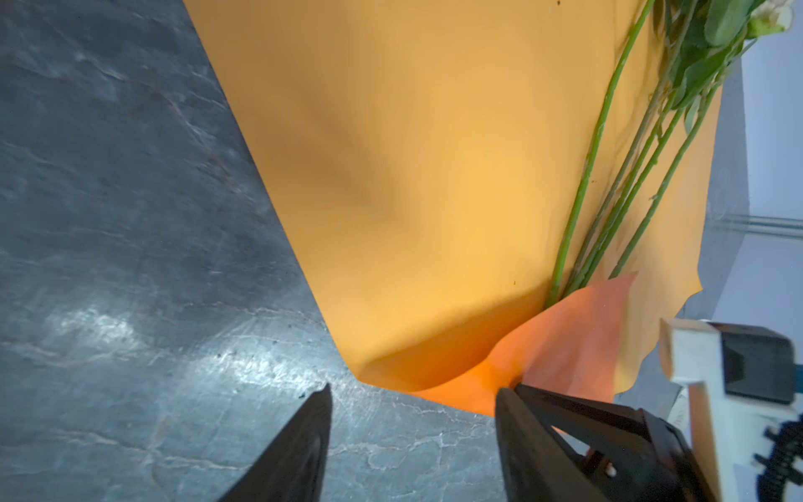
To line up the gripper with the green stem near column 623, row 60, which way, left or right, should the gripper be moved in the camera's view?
Right.

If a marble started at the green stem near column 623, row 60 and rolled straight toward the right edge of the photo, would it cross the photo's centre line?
No.

